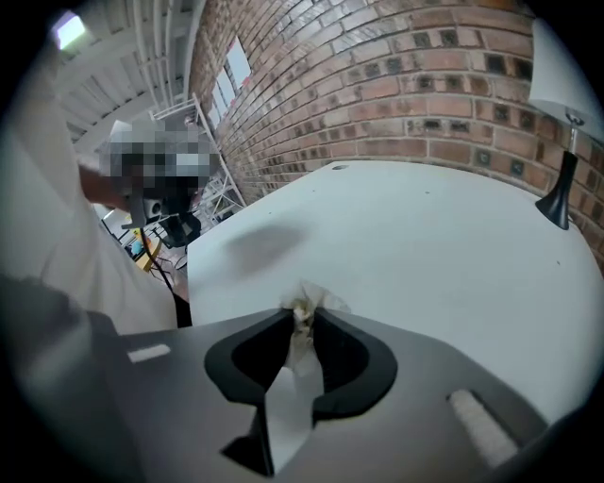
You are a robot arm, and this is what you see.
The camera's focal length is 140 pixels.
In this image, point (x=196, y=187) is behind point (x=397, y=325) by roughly 8.1 centimetres.
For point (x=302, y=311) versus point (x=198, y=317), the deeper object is point (x=198, y=317).
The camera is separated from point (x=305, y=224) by 23.2 centimetres.
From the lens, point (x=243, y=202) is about 208.8 centimetres away.
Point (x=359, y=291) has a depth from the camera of 12.0 centimetres.
